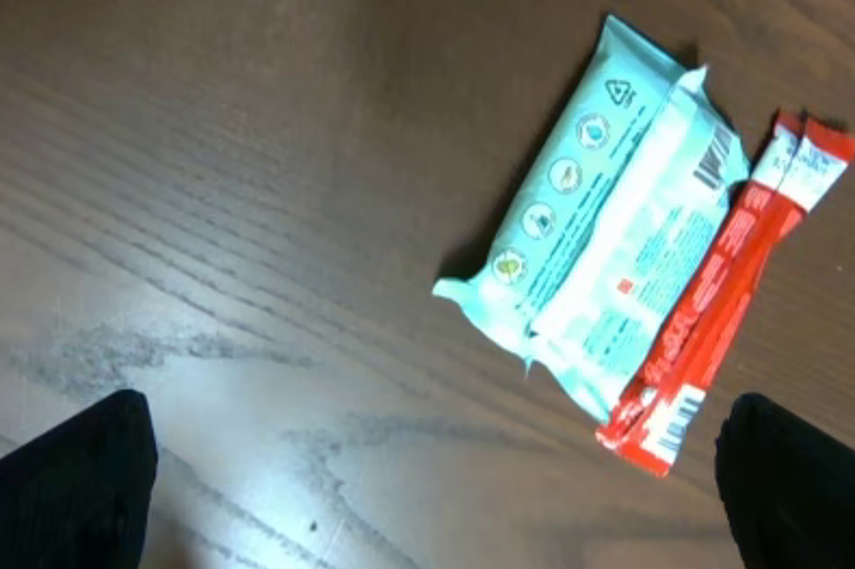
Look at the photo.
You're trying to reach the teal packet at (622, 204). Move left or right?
Right.

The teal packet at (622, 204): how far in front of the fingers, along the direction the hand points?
About 15.4 centimeters.

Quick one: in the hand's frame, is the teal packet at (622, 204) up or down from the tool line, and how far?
4.6 centimeters down.

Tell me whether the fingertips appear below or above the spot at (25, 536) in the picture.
Above.

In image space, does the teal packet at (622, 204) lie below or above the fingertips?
Above.

